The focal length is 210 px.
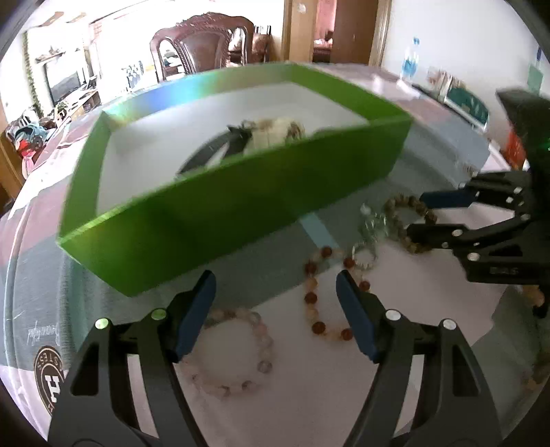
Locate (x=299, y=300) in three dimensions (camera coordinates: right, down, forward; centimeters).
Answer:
(1.5, 5.1, 12.3)

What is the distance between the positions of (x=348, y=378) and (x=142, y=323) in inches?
4.39

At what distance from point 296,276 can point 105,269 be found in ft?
0.383

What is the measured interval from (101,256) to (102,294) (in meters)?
0.065

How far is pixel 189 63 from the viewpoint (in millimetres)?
650

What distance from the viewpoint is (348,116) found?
0.223 metres

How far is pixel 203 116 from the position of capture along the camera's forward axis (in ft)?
0.811

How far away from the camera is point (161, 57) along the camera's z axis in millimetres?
583

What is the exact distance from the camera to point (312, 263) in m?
0.139

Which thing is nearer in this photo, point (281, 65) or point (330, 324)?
point (330, 324)

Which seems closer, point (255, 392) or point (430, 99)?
point (255, 392)

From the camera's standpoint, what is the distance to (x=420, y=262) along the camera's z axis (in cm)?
14.0

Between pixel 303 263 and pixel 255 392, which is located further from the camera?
pixel 303 263

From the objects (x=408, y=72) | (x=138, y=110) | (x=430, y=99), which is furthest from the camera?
(x=408, y=72)

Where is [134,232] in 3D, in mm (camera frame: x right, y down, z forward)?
(-66, 7, 83)

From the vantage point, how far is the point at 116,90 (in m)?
2.786

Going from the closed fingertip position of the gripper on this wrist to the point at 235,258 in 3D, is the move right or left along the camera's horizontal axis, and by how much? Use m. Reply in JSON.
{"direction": "left", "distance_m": 0.027}

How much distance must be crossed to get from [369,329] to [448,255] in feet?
0.473

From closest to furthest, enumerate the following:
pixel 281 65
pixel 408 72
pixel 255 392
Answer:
pixel 255 392 → pixel 281 65 → pixel 408 72

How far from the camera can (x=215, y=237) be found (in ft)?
0.392

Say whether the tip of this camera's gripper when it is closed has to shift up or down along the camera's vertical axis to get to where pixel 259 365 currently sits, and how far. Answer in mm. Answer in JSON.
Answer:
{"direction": "down", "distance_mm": 47}

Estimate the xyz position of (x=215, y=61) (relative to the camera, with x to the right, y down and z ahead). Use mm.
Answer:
(-253, -662, 684)

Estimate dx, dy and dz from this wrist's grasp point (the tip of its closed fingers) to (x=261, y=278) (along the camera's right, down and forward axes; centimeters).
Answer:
(-0.9, 0.4, 0.2)

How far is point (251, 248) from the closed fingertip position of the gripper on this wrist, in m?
0.026

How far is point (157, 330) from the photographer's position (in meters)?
0.061

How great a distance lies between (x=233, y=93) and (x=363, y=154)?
200 millimetres

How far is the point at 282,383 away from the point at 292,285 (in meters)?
0.063
